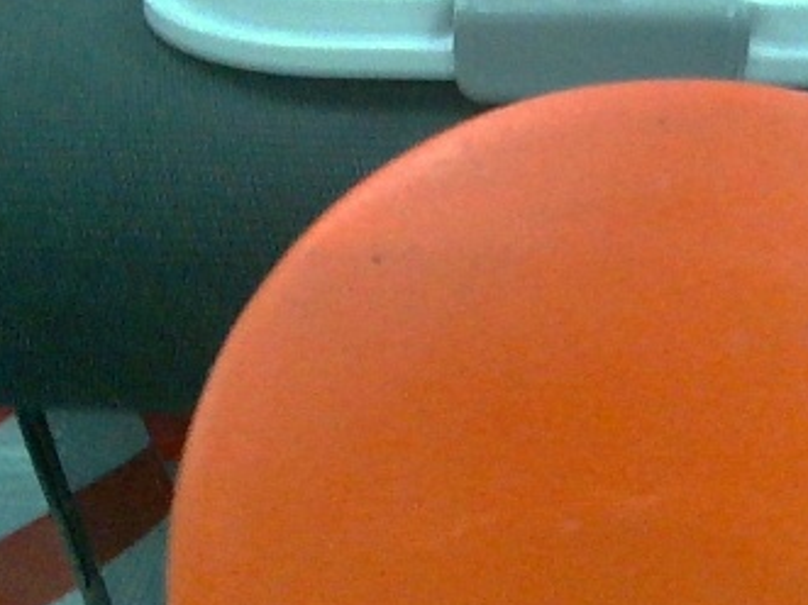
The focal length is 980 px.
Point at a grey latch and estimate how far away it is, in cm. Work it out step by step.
Location: (530, 32)
Opposite edges: (455, 39), (748, 39)
Apparent size = 748 - 455 = 293 px
True size ≈ 6.4 cm
Depth = focal length · true size / apparent size = 980 · 6.4 / 293 = 21.4 cm
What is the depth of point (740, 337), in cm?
6.4
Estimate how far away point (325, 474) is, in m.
0.063
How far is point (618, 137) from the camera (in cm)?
7.6
